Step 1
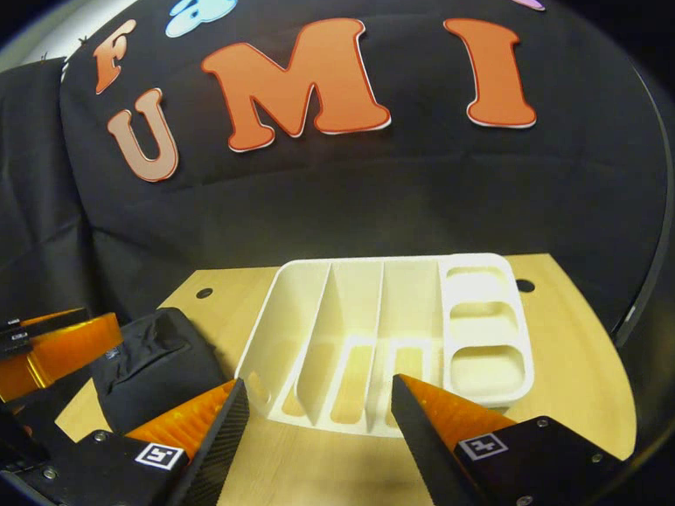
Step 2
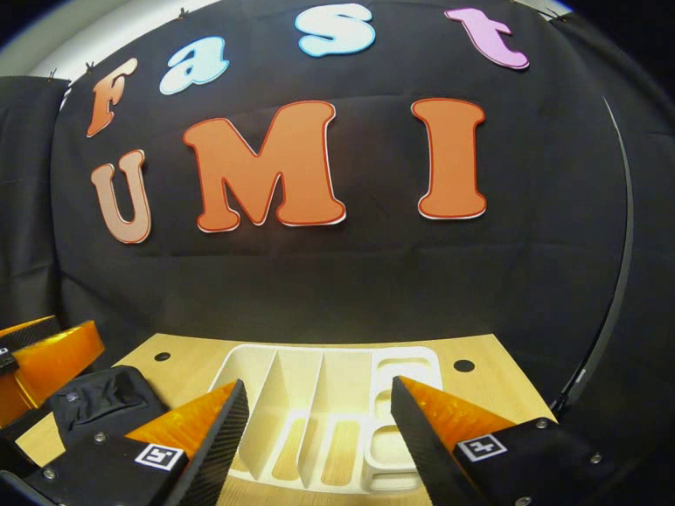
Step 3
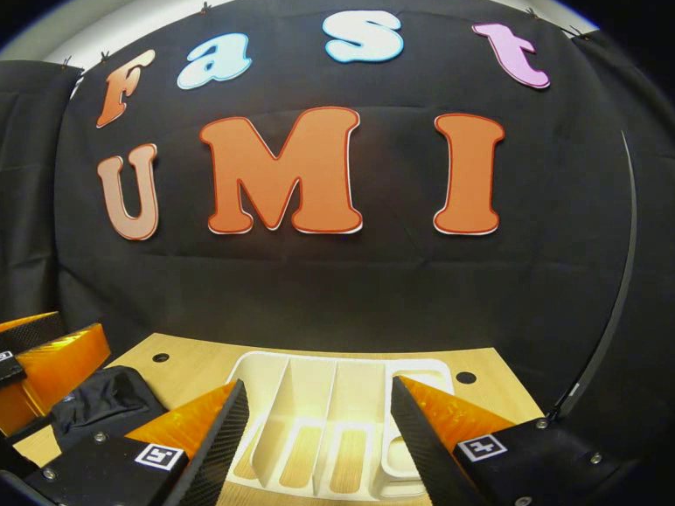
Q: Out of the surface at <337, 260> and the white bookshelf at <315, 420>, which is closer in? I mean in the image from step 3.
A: the white bookshelf at <315, 420>
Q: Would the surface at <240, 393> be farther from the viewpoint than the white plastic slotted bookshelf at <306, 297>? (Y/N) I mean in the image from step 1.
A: N
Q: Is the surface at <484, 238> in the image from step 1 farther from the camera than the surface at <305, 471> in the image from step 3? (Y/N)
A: Y
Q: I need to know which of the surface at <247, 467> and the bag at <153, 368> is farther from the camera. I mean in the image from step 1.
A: the bag at <153, 368>
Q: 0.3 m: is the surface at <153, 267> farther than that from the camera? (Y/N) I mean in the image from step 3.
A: Y
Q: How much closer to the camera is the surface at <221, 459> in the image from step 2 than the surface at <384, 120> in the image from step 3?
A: 0.379 m
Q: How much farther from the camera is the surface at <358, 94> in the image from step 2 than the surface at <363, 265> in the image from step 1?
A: 0.071 m
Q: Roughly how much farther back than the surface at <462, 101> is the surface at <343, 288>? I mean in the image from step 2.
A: roughly 0.177 m
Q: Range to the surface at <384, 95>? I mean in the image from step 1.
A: roughly 0.397 m
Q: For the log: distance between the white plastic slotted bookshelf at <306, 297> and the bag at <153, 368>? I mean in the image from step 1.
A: roughly 0.296 m
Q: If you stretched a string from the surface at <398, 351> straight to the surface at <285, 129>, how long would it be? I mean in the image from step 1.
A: roughly 0.479 m
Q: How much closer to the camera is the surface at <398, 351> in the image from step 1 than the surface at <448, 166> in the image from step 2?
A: 0.062 m
